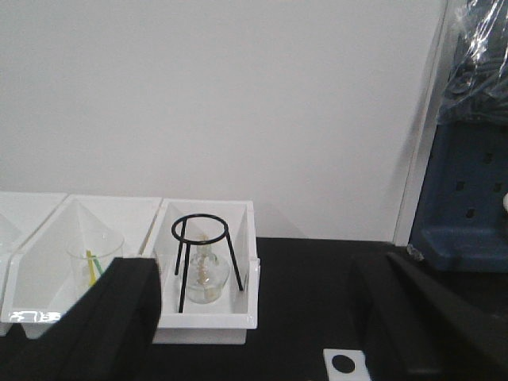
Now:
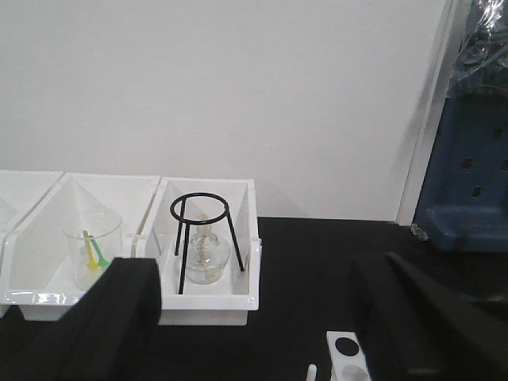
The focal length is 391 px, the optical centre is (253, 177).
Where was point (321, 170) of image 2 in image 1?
[318, 191]
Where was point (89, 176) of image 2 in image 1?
[92, 197]
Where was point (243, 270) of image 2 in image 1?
[242, 289]
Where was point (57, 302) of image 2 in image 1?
hidden
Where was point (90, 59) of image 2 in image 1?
[96, 86]
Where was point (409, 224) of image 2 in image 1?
[406, 244]
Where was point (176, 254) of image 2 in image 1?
[176, 273]
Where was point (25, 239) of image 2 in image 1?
[30, 258]
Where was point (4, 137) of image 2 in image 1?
[11, 159]
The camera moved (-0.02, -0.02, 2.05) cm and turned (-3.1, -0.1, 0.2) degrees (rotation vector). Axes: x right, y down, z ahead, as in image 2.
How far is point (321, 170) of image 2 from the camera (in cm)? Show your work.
Same point in image 1: (318, 191)
Lens distortion: small
With the camera's turn undone = (318, 191) rotated by (3.1, 0.1, -0.2) degrees = (319, 170)
Parallax in x = 319 - 321 = -2 px, too small to triangulate
Depth by eye ≈ 72.8 cm
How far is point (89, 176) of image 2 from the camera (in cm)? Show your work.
Same point in image 1: (92, 197)
Lens distortion: small
With the camera's turn undone = (92, 197) rotated by (3.1, 0.1, -0.2) degrees = (93, 176)
Parallax in x = 93 - 89 = 4 px, too small to triangulate
Depth by eye ≈ 65.5 cm
